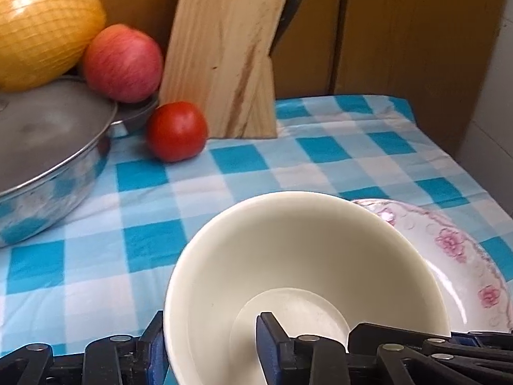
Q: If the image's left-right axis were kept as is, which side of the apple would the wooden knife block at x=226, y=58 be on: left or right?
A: right
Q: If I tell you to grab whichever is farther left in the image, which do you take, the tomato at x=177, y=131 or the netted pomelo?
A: the netted pomelo
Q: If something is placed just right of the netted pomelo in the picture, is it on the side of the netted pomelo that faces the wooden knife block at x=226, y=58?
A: yes
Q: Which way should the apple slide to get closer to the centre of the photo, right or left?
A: right
